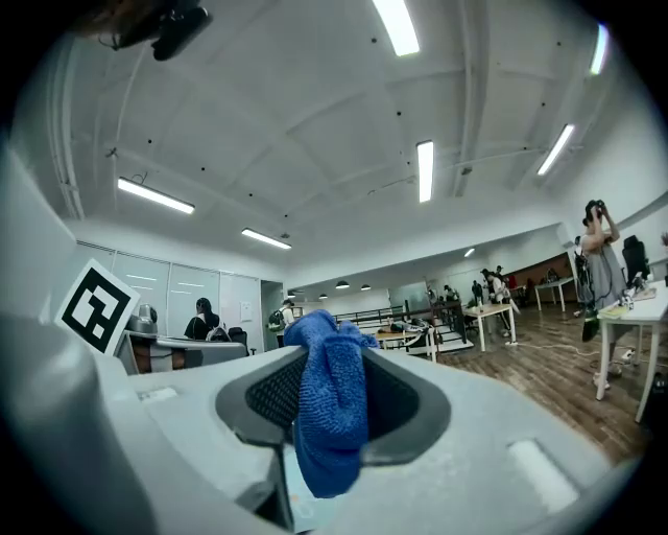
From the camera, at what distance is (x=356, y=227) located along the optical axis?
414.7cm

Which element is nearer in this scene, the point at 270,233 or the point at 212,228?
the point at 212,228

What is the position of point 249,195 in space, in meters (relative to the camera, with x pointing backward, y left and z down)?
(-2.821, 1.769, -1.515)

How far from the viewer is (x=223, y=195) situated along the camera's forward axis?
2.518 metres

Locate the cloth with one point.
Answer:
(332,418)

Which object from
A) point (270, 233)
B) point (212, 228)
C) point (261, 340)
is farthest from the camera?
point (270, 233)

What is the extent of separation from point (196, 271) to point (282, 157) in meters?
2.752

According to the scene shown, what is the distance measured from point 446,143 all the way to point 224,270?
5048mm

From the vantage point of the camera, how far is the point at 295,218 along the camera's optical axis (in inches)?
151.55

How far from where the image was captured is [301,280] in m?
4.653

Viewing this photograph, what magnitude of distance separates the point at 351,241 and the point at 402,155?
7.841 feet

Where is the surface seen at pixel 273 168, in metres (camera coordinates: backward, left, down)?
(-2.353, 1.078, -1.753)

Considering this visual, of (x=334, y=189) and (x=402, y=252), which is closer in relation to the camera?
(x=334, y=189)

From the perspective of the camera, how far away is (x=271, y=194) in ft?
9.653

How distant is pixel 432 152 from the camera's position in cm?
135.7

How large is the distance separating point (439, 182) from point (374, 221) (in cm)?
181.9

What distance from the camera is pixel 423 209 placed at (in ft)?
11.217

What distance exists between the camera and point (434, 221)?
3263mm
